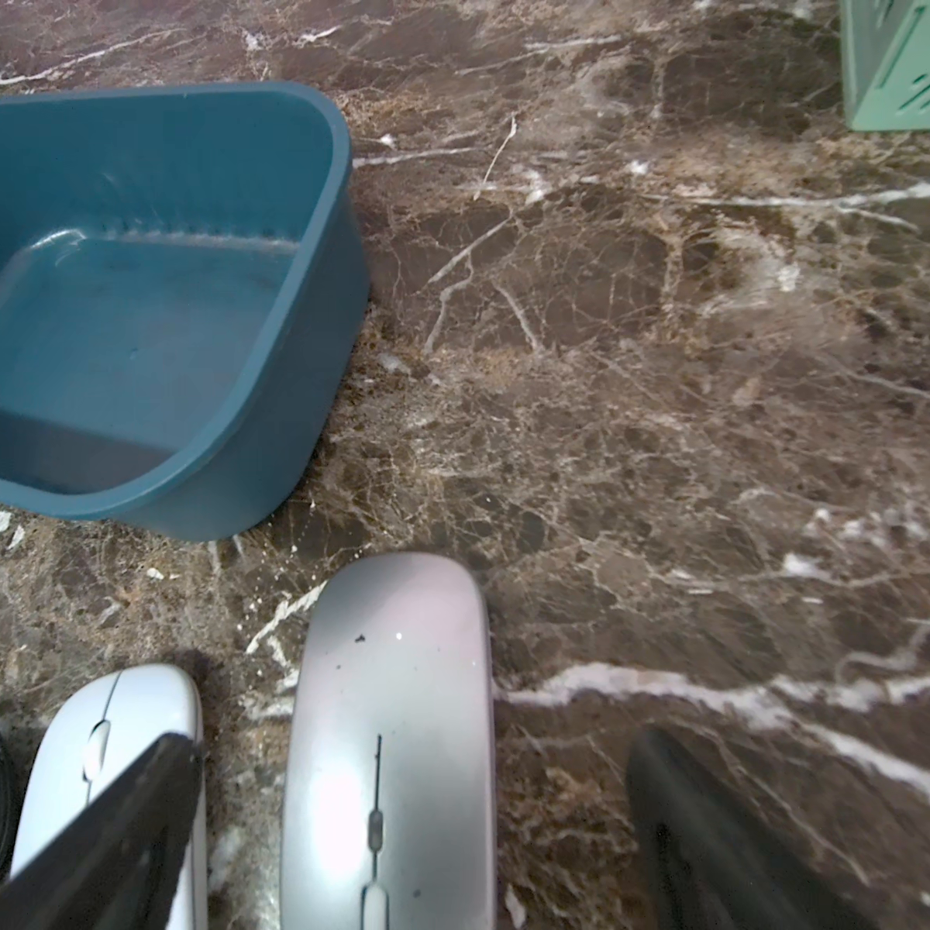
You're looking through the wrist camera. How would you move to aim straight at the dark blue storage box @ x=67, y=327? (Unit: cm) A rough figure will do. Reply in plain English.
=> The offset is 18 centimetres to the left and 3 centimetres up.
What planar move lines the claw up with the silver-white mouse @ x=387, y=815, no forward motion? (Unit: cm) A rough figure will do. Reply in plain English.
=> Jog 1 centimetre to the left and 5 centimetres down.
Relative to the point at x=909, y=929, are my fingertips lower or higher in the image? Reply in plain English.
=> In the image, the fingertips appear higher than the point at x=909, y=929.
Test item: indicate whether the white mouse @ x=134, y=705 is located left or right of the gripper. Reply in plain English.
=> Hmm, left.
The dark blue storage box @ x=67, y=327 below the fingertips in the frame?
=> Nope.
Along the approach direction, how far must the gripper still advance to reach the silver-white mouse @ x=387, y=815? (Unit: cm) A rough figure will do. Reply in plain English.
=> I'd say 2 centimetres.
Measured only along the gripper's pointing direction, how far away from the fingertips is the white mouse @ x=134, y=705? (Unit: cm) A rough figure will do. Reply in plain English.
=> About 5 centimetres, forward only.
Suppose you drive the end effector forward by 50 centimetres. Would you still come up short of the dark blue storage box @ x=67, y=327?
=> nope
